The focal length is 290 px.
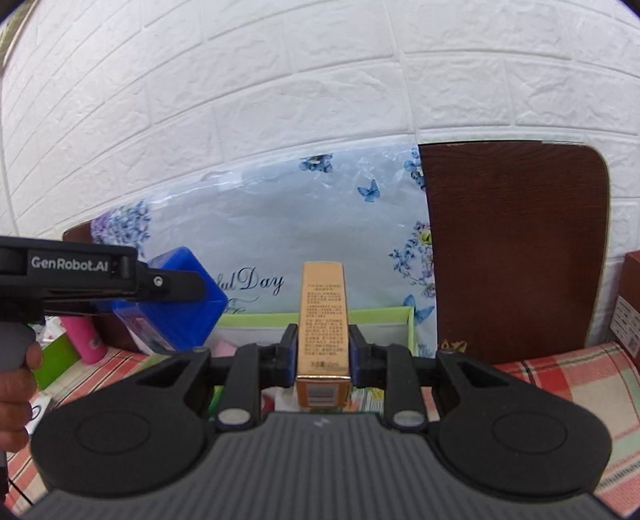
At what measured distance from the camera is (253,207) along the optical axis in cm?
29.6

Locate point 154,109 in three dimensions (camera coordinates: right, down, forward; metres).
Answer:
(-0.213, -0.192, 0.304)

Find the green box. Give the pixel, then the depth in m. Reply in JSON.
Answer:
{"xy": [384, 316], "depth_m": 0.297}

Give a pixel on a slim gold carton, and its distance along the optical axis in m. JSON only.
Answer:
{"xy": [323, 320], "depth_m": 0.127}

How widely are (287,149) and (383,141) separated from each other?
0.318ft

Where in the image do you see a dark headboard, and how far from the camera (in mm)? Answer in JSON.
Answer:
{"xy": [516, 248], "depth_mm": 244}

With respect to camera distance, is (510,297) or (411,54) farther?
(510,297)

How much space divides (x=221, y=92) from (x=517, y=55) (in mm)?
316

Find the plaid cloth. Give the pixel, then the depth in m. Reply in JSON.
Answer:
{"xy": [560, 372], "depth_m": 0.231}

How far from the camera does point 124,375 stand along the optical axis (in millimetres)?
396

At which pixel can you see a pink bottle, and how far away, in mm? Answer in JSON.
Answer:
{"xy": [82, 336], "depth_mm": 436}

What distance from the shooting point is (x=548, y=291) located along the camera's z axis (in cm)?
24.8

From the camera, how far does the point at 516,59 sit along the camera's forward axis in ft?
0.64

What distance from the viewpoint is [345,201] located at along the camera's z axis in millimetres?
271

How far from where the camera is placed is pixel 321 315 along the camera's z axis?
0.13 m

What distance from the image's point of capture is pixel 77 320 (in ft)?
1.41

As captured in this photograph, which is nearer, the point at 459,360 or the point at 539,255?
the point at 459,360

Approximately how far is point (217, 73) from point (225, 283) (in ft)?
0.81

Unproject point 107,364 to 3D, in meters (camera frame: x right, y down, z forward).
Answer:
(-0.405, 0.202, 0.434)

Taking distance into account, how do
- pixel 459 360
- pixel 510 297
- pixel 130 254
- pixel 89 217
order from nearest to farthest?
pixel 459 360, pixel 130 254, pixel 510 297, pixel 89 217

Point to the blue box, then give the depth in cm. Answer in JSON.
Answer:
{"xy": [176, 308], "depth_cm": 15.1}

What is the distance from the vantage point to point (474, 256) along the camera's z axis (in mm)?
259

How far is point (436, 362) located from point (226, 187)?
0.889 feet
